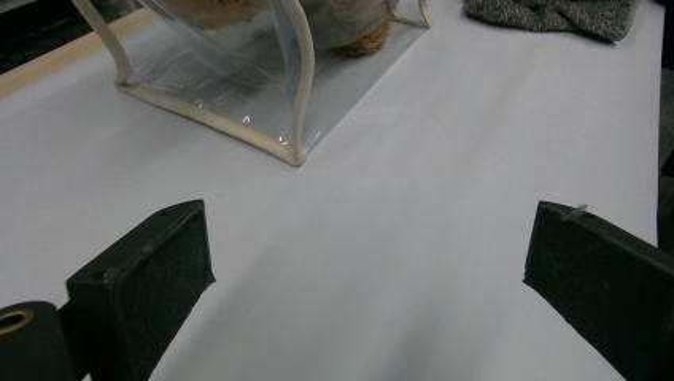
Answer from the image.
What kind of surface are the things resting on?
They are resting on a smooth, white tabletop.
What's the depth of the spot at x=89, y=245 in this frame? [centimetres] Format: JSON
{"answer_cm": 21.6}
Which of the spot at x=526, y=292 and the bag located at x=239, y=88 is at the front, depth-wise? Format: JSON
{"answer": "spot at x=526, y=292"}
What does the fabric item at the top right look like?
It has a speckled, dark grey knit-like texture.
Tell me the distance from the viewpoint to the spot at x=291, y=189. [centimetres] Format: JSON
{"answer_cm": 24.1}
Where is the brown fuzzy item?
inside the clear bag
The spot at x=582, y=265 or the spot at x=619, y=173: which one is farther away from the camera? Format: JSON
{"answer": "spot at x=619, y=173"}
